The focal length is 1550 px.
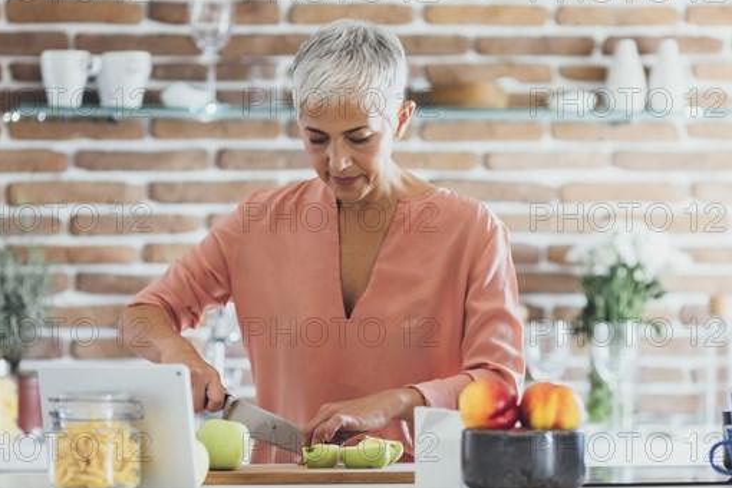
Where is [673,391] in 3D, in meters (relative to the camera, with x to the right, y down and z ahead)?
(0.87, 0.42, 4.36)

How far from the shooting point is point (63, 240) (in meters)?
4.16

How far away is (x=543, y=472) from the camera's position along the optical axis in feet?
6.33

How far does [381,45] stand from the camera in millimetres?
2532

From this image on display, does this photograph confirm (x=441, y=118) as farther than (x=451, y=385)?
Yes

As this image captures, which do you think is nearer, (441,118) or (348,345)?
(348,345)

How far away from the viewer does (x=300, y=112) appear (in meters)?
2.52

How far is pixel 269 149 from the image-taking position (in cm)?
424

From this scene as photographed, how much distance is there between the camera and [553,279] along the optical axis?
431cm

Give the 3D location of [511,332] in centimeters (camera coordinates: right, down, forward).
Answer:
(24, 15, 255)

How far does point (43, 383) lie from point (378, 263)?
0.73 m

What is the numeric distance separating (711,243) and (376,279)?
2003mm

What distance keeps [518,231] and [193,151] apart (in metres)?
0.92

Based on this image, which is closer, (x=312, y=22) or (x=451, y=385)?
(x=451, y=385)

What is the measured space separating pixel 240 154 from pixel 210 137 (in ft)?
0.31

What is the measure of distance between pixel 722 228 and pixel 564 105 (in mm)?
590

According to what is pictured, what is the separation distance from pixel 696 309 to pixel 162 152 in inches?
61.3

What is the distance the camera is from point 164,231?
4198mm

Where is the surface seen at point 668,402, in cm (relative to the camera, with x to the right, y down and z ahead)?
(85, 45, 435)

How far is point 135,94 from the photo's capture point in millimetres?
4092

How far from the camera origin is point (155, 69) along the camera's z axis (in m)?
4.19
